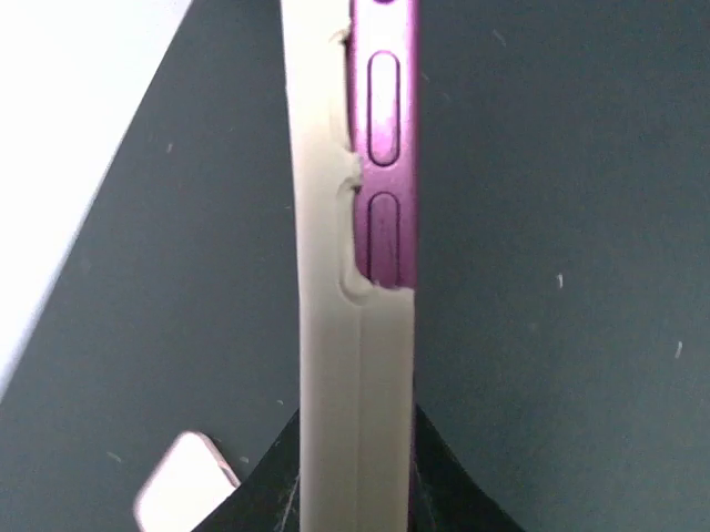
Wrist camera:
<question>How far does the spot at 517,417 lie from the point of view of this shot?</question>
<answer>approximately 21.8 cm</answer>
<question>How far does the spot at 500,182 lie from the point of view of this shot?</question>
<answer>approximately 27.0 cm</answer>
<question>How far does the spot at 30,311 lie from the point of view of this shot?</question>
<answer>approximately 56.4 cm</answer>
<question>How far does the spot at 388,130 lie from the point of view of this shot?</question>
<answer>approximately 5.6 cm</answer>
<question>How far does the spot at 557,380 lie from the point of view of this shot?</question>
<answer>approximately 21.4 cm</answer>
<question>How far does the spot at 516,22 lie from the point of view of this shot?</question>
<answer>approximately 30.8 cm</answer>
